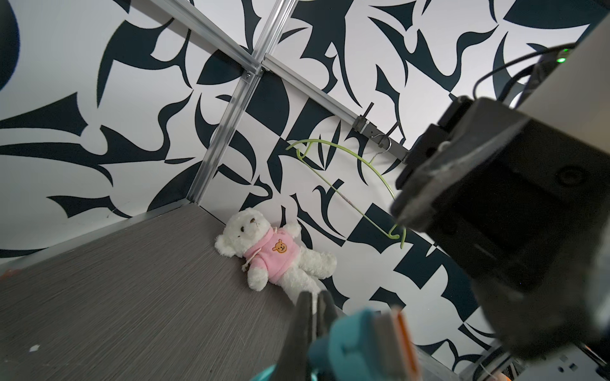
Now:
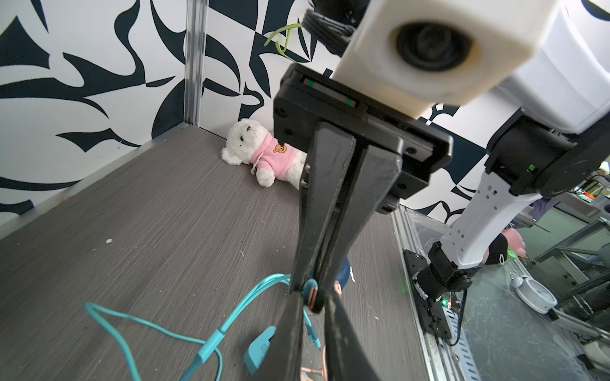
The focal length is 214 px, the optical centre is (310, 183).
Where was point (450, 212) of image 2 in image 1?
[458, 357]
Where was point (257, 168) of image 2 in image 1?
[250, 265]
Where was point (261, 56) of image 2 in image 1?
[280, 157]
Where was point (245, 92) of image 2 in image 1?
[256, 183]
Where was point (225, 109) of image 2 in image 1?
[232, 194]
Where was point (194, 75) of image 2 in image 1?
[212, 159]
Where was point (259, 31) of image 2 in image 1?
[284, 138]
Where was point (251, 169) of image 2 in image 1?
[243, 265]
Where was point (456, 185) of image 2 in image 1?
[463, 322]
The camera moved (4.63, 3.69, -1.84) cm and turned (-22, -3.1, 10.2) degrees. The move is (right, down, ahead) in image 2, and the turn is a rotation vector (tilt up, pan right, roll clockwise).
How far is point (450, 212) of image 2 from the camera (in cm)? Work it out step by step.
In image 1: (458, 357)
Lens distortion: small, but non-square pixels can throw off triangulation
Depth ~ 80.4 cm
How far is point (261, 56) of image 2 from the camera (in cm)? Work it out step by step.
In image 1: (280, 157)
Lens distortion: small, but non-square pixels can throw off triangulation
Depth ~ 60.9 cm
